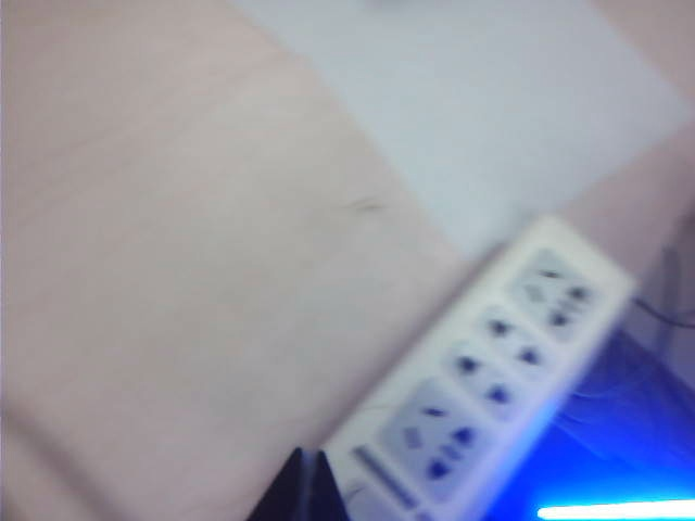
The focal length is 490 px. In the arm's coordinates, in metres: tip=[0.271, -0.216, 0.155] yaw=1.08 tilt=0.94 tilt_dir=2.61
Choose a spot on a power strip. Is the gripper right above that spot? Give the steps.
Power strip: at (436, 440)
Spot straight below the gripper: (312, 477)
Error right in the image ≈ 0.047 m
Error up in the image ≈ 0.014 m
Image right, in the arm's axes = (cos(yaw), sin(yaw)) = (cos(1.08), sin(1.08)) = (0.471, 0.882)
Image up, in the arm's axes = (-sin(yaw), cos(yaw)) = (-0.882, 0.471)
Move = error right * image right + error up * image up = 0.047 * (0.471, 0.882) + 0.014 * (-0.882, 0.471) = (0.010, 0.048) m
New position = tip + move = (0.271, -0.216) + (0.010, 0.048) = (0.281, -0.168) m
Distance to move = sqrt(0.010^2 + 0.048^2) = 0.049 m
Lined up (within 0.02 m)? 0.049 >= 0.02, so no
